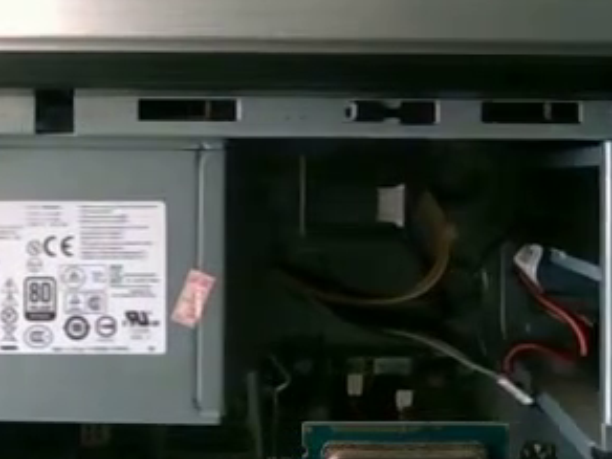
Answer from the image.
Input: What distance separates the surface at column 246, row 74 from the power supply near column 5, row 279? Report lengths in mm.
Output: 90 mm
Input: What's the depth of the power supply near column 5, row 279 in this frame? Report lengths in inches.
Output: 9.4 in
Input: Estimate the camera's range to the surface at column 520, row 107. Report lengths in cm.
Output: 21.9 cm
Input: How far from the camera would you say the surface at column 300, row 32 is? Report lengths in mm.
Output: 386 mm
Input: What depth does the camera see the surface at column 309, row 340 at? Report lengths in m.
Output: 0.384 m
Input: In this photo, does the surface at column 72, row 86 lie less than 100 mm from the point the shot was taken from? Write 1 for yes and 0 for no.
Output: 0
